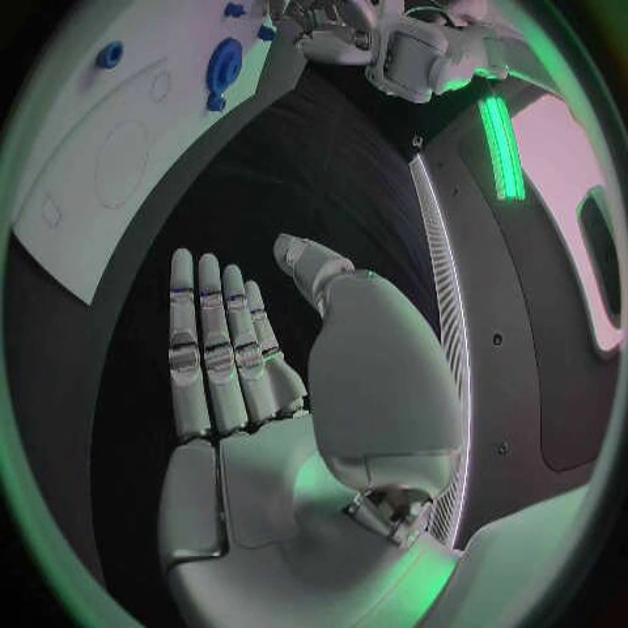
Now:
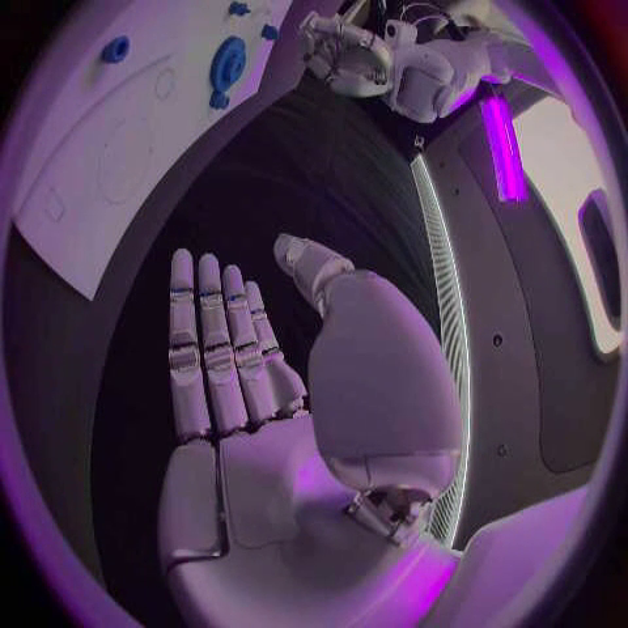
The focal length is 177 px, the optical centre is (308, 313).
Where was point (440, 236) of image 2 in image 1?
[439, 236]
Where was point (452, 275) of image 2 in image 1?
[451, 278]
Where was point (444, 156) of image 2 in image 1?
[443, 156]
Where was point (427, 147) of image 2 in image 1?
[425, 147]
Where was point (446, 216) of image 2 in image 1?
[446, 216]
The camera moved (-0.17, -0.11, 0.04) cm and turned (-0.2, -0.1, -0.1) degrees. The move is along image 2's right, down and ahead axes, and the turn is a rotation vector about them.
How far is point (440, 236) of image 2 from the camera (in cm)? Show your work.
In image 1: (439, 236)
Lens distortion: too large to triangulate
Depth: about 157.9 cm
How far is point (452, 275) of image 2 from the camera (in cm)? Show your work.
In image 1: (451, 278)
Lens distortion: too large to triangulate
Depth: about 145.4 cm
